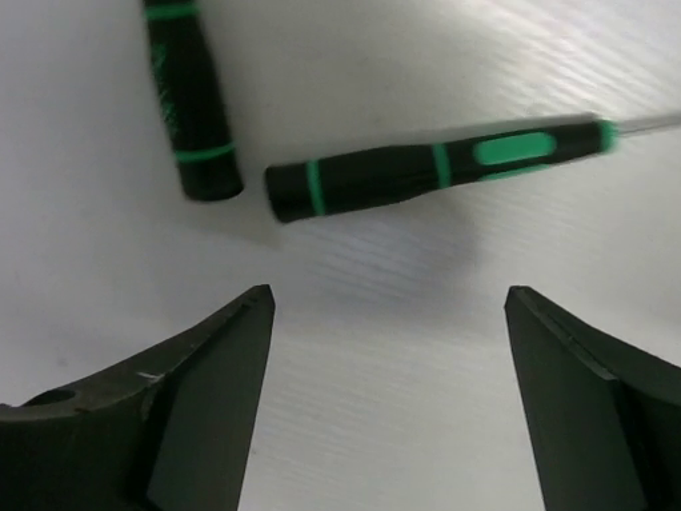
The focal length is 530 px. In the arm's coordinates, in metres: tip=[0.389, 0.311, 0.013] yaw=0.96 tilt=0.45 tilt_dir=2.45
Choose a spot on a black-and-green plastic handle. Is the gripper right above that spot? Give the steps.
Black-and-green plastic handle: at (429, 164)
Where the gripper would land: (386, 262)
Error right in the picture ≈ 0.012 m
Error up in the picture ≈ 0.035 m
Picture right, in the arm's axes = (cos(yaw), sin(yaw)) = (cos(0.96), sin(0.96)) = (0.574, 0.819)
Picture up, in the arm's axes = (-sin(yaw), cos(yaw)) = (-0.819, 0.574)
Move = error right × picture right + error up × picture up = 0.012 × (0.574, 0.819) + 0.035 × (-0.819, 0.574) = (-0.022, 0.030) m
New position = tip + move = (0.389, 0.311) + (-0.022, 0.030) = (0.367, 0.341) m
Length of the move = √((-0.022)² + 0.030²) = 0.037 m
Lined up (within 0.02 m)? 0.037 ≥ 0.02, so no
